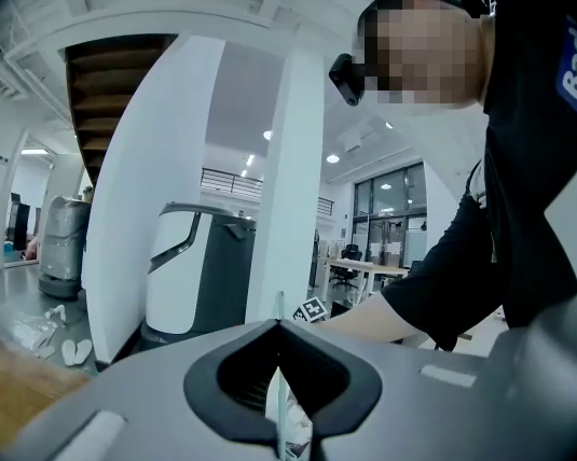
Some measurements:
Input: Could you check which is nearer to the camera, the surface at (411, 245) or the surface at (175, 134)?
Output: The surface at (175, 134)
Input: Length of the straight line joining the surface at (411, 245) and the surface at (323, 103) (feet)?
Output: 18.8 feet
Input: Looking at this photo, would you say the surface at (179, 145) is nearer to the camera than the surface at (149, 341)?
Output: Nope
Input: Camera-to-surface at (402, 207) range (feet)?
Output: 17.1 feet
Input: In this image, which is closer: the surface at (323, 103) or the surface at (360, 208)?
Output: The surface at (323, 103)
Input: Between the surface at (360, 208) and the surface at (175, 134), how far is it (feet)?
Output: 22.9 feet
